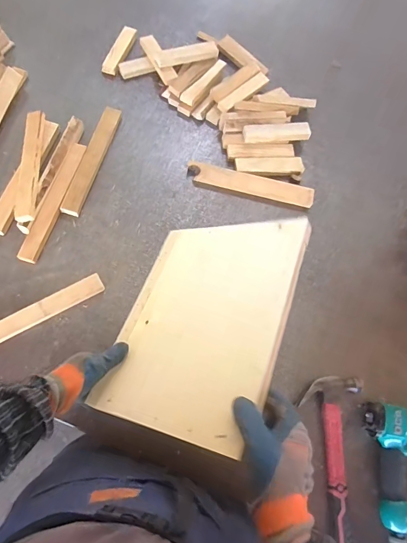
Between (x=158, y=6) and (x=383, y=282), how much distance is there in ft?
3.203

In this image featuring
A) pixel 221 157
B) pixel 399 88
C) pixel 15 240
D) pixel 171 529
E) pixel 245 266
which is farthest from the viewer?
pixel 399 88

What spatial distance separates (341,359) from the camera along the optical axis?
719 millimetres

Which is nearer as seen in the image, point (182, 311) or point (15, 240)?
point (182, 311)

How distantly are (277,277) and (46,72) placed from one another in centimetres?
79.4

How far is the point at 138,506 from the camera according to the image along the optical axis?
0.399 meters

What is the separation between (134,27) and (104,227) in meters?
0.625

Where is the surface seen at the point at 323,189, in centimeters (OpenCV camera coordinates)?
(28.0, -19.0, 84.4)

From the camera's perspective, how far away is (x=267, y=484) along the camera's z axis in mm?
371

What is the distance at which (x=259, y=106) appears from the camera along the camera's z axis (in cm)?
85.3

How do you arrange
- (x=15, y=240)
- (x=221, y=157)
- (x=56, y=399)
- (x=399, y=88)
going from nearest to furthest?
1. (x=56, y=399)
2. (x=15, y=240)
3. (x=221, y=157)
4. (x=399, y=88)

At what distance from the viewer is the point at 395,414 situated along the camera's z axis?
0.609 meters

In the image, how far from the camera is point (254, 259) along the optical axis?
1.888 feet

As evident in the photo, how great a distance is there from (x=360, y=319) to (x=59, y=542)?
25.10 inches

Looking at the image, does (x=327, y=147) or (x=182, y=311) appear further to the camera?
(x=327, y=147)

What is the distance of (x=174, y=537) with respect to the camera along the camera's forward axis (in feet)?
1.215

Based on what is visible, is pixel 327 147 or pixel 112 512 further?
pixel 327 147

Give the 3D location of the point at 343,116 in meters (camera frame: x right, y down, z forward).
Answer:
(0.368, -0.405, 0.956)

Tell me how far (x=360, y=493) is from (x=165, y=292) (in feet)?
1.591

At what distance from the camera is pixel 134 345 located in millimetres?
598

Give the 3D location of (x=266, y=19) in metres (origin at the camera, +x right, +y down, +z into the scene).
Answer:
(0.180, -0.716, 1.037)

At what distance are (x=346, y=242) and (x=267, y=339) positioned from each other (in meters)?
0.404

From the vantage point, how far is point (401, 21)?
41.02 inches
